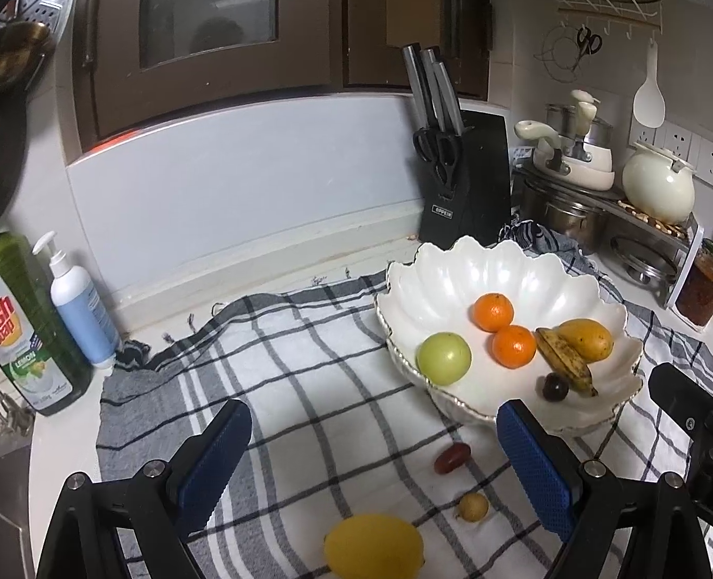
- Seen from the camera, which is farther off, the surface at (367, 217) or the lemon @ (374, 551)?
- I think the surface at (367, 217).
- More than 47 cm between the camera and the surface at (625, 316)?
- nope
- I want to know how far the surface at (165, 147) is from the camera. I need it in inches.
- It's roughly 12.3 in from the lens.
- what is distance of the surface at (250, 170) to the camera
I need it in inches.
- Depth: 15.3 in.
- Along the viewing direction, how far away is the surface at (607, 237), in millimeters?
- The camera is 533 mm from the surface at (607, 237).
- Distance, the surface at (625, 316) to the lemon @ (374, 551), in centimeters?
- My estimate is 34.0 cm.
